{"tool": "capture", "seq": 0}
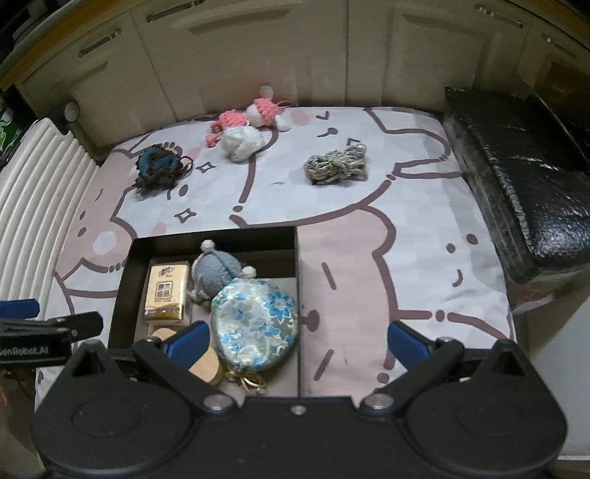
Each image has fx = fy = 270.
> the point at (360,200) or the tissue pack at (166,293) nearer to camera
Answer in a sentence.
Of the point at (360,200) and the tissue pack at (166,293), the lower depth value goes to the tissue pack at (166,293).
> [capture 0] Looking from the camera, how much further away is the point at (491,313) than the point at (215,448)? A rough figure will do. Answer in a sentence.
The difference in camera distance, the point at (491,313) minus the point at (215,448), is 235 mm.
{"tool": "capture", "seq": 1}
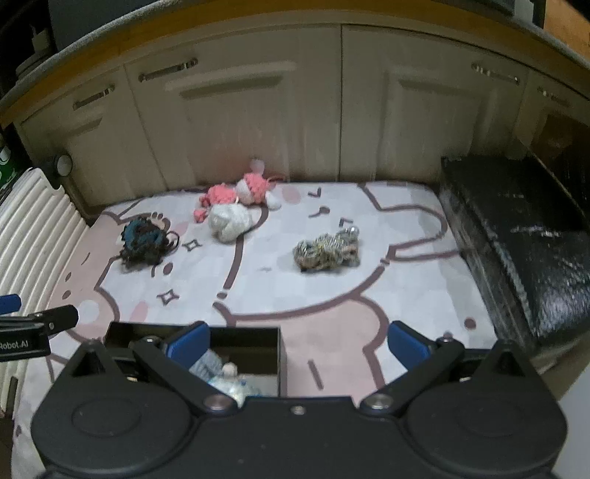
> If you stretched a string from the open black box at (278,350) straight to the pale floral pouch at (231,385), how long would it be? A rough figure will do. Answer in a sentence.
Measured in 3D, the distance from the open black box at (278,350) to the pale floral pouch at (231,385) is 59 mm.
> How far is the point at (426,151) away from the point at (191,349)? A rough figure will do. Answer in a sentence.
The segment joining the point at (426,151) and the point at (191,349) has a length of 487 mm.
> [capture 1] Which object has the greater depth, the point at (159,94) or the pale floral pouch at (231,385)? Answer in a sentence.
Measured from the camera, the farther of the point at (159,94) and the pale floral pouch at (231,385) is the point at (159,94).
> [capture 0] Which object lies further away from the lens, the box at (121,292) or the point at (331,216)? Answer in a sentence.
Of the two, the box at (121,292) and the point at (331,216), the farther is the point at (331,216).
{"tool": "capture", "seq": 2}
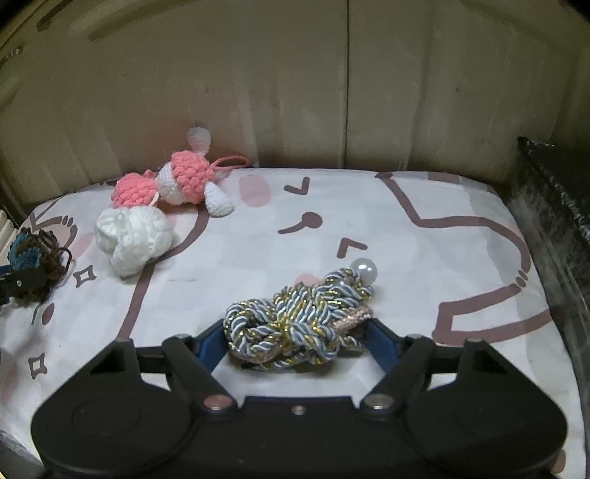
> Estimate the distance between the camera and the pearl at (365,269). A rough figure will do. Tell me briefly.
The pearl at (365,269) is at a depth of 171 mm.
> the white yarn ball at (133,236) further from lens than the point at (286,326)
Yes
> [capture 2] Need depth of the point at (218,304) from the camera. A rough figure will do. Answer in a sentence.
From where the picture was taken, the point at (218,304) is about 180 mm away.
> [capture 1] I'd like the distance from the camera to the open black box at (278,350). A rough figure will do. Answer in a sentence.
Seen from the camera, the open black box at (278,350) lies at a depth of 226 mm.
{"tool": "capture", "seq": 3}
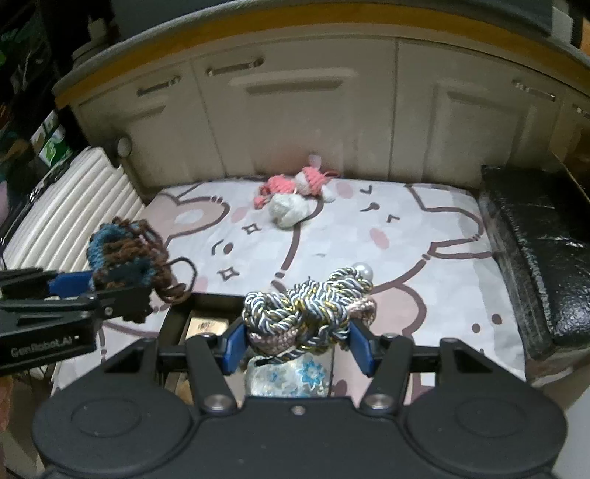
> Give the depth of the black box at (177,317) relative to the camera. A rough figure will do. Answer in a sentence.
From the look of it, the black box at (177,317) is 311 mm from the camera.
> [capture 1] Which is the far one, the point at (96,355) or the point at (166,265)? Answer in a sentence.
Out of the point at (96,355) and the point at (166,265), the one further from the camera is the point at (166,265).
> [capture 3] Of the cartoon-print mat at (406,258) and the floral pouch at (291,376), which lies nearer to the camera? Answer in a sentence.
The cartoon-print mat at (406,258) and the floral pouch at (291,376) differ in depth, and the closer of them is the floral pouch.
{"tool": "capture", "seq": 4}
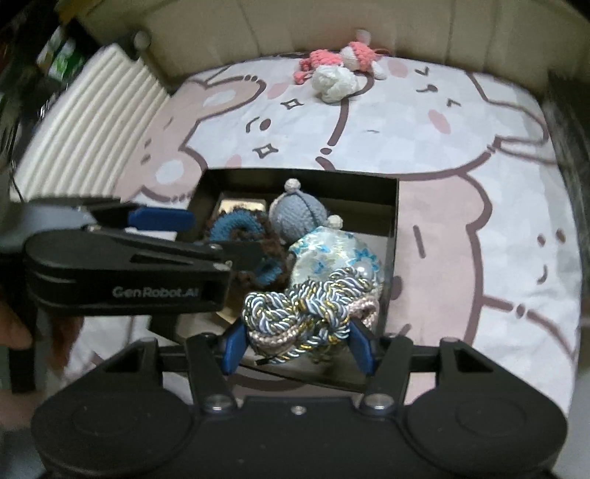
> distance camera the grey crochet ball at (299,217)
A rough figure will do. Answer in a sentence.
Looking through the camera, the grey crochet ball at (299,217) is about 242 mm away.
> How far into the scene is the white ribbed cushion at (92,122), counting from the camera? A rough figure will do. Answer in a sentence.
The distance from the camera to the white ribbed cushion at (92,122) is 335 mm.
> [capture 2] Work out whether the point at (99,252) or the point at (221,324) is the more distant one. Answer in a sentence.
Seen from the camera, of the point at (99,252) and the point at (221,324) the further one is the point at (99,252).
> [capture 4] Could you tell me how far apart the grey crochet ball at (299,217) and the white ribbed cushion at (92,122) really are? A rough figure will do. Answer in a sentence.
The vector from the grey crochet ball at (299,217) to the white ribbed cushion at (92,122) has a length of 426 mm.
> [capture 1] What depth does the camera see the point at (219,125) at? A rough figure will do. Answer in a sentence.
From the lens, the point at (219,125) is about 409 mm away.
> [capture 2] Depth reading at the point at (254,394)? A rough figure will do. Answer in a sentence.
In camera coordinates, the point at (254,394) has a depth of 140 mm.
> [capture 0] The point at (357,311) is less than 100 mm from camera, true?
No
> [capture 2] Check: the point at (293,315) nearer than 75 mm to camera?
No
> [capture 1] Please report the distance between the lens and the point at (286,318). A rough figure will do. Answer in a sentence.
The range from the camera to the point at (286,318) is 323 mm.
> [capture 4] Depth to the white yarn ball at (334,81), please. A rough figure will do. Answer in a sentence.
The white yarn ball at (334,81) lies at roughly 318 mm from the camera.
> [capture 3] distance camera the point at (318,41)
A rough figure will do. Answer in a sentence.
Looking through the camera, the point at (318,41) is about 325 mm away.
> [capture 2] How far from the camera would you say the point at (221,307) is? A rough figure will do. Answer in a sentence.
The distance from the camera to the point at (221,307) is 179 mm.
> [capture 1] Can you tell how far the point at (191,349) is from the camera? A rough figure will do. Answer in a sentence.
Looking through the camera, the point at (191,349) is about 106 mm away.
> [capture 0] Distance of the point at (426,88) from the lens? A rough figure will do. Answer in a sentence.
From the lens, the point at (426,88) is about 408 mm away.
